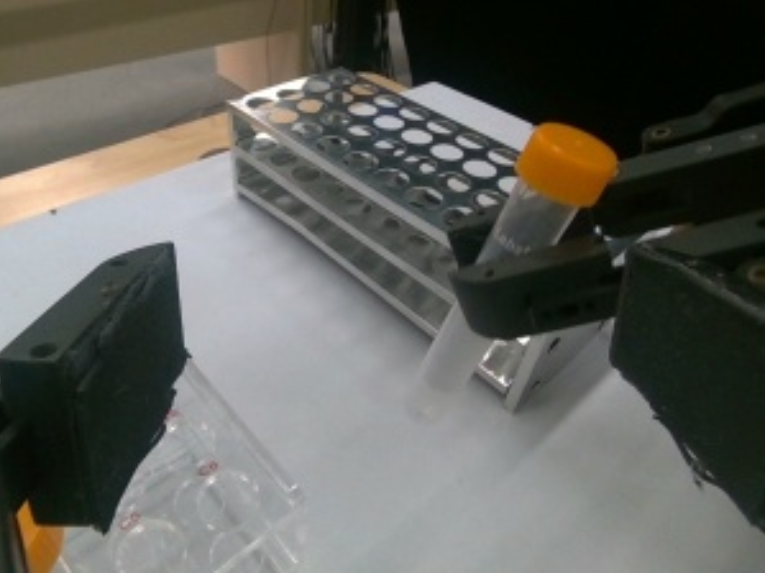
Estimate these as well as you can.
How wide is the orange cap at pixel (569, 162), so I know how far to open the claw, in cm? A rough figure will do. About 2 centimetres.
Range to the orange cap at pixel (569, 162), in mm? That's 125 millimetres.
